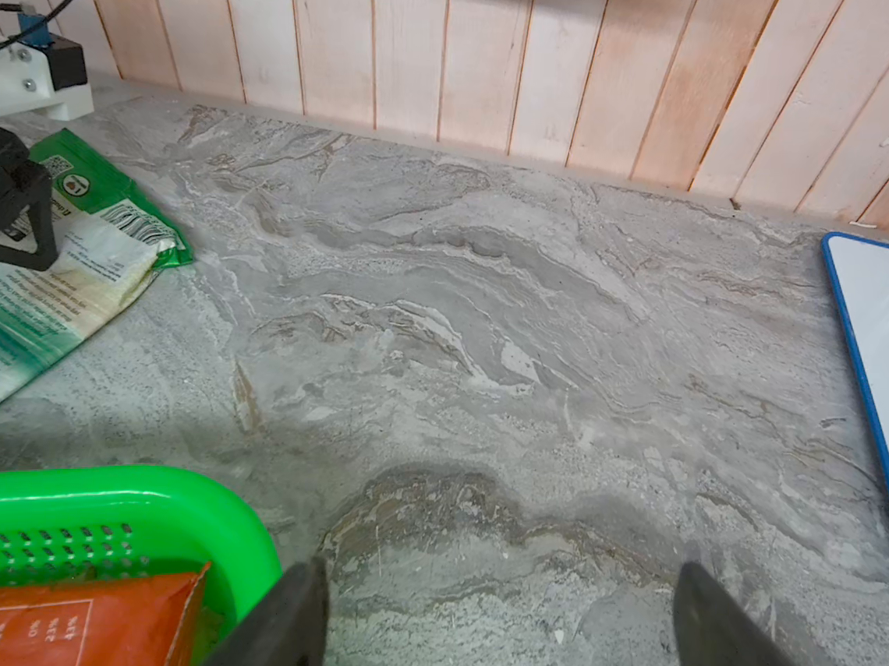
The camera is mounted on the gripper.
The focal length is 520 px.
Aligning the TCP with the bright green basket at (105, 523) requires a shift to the left.
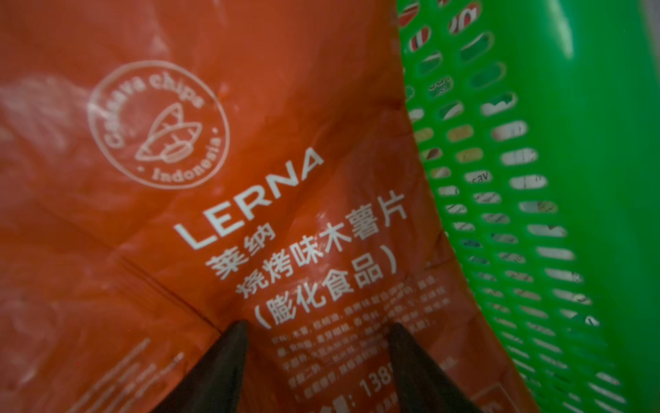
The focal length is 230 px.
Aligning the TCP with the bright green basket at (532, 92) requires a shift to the right.
